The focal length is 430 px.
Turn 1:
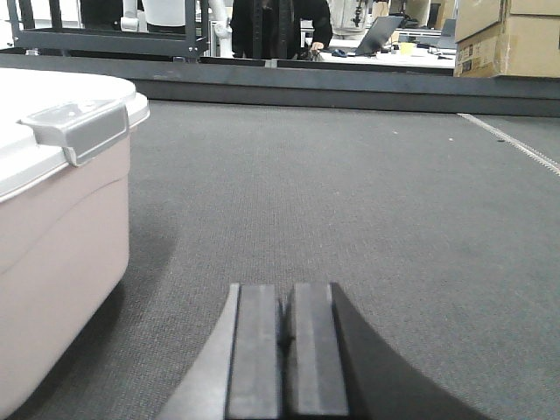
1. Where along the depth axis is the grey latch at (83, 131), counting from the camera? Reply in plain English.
0.226 m.
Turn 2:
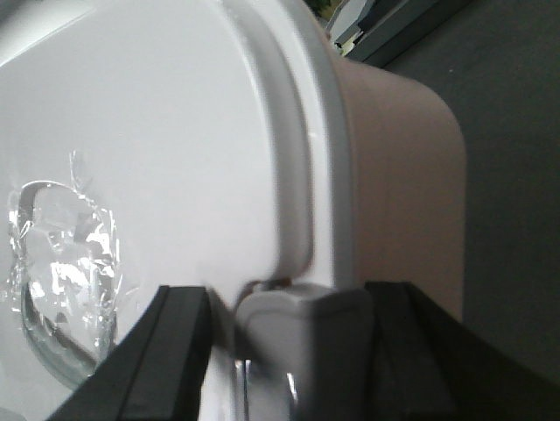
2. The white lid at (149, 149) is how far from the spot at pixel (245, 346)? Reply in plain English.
I'd say 0.056 m.
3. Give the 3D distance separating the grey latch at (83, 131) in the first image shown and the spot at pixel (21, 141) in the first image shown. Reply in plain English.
Roughly 0.034 m in a straight line.
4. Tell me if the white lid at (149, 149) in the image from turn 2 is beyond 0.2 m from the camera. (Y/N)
N
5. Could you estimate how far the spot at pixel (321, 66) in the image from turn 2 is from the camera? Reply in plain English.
I'd estimate 0.089 m.
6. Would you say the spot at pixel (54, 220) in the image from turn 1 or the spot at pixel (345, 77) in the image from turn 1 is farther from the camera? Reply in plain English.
It's the spot at pixel (345, 77) in the image from turn 1.
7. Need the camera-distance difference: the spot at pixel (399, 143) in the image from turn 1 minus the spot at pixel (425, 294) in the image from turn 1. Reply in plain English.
The spot at pixel (399, 143) in the image from turn 1 sits 0.380 m further back.
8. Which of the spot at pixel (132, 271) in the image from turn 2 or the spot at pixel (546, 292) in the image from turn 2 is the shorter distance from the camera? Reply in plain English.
The spot at pixel (132, 271) in the image from turn 2, I think.
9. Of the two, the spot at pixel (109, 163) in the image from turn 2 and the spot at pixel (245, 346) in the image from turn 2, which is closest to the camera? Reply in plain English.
The spot at pixel (245, 346) in the image from turn 2, I think.
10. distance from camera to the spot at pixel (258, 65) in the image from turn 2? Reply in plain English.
0.091 m or so.
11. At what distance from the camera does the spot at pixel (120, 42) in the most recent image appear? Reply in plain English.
The camera is 0.114 m from the spot at pixel (120, 42) in the most recent image.
